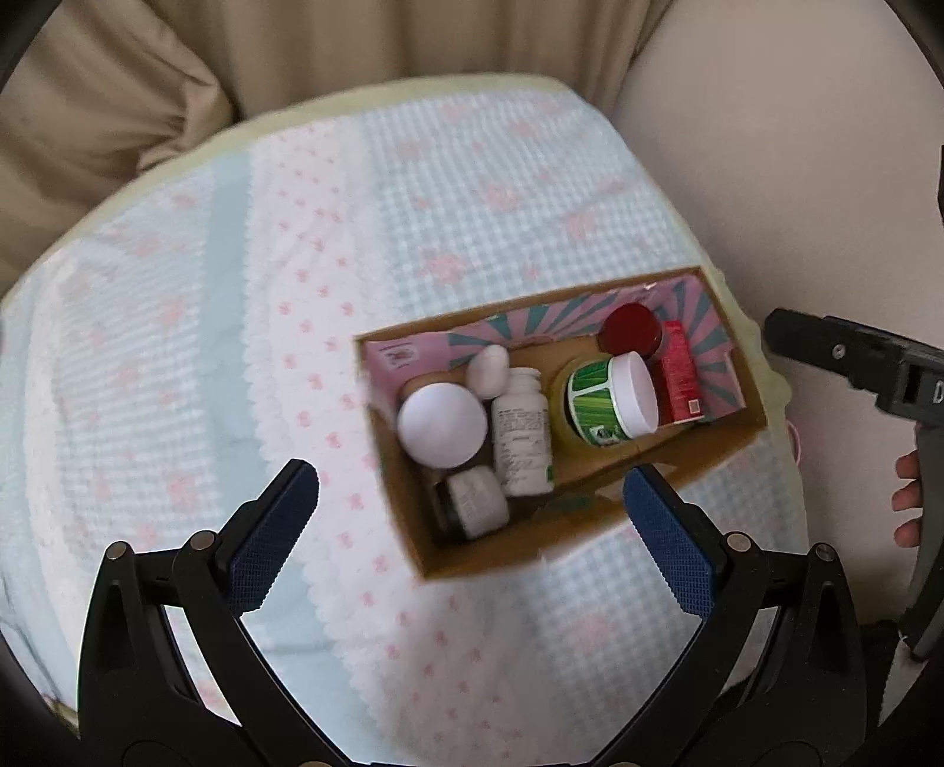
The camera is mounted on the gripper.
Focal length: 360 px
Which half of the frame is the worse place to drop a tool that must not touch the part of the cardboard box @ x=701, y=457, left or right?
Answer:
right
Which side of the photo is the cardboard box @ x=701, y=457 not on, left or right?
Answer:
left
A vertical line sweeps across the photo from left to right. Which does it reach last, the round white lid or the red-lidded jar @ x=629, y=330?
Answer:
the red-lidded jar
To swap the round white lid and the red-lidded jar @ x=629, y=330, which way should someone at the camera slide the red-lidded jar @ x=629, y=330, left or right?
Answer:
left
